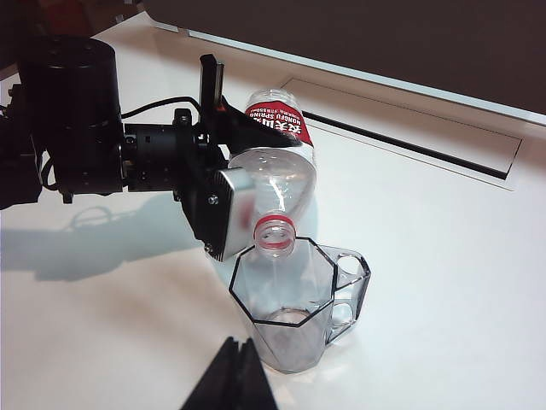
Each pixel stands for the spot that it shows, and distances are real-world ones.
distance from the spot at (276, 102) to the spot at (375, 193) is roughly 18.4 centimeters
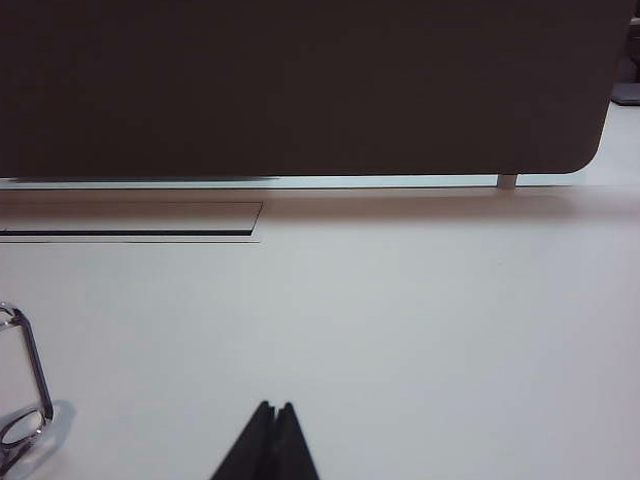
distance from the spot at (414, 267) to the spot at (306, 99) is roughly 25.7 centimeters
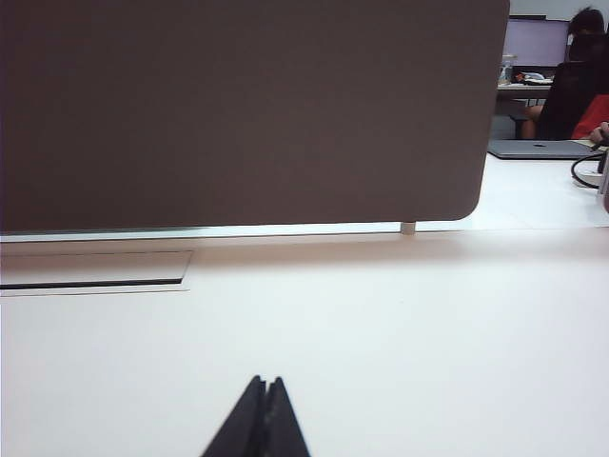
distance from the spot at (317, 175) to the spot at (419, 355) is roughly 30.6 centimeters
